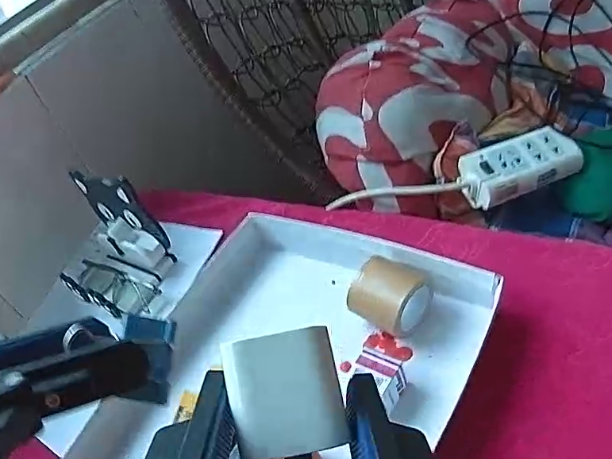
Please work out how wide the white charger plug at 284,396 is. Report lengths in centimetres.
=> Probably around 2.4 centimetres.
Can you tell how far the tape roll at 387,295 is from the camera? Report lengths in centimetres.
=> Roughly 35.2 centimetres from the viewpoint.
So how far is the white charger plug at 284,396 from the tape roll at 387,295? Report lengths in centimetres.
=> approx 26.0 centimetres
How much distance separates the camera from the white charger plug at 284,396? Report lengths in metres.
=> Roughly 0.102 metres from the viewpoint.
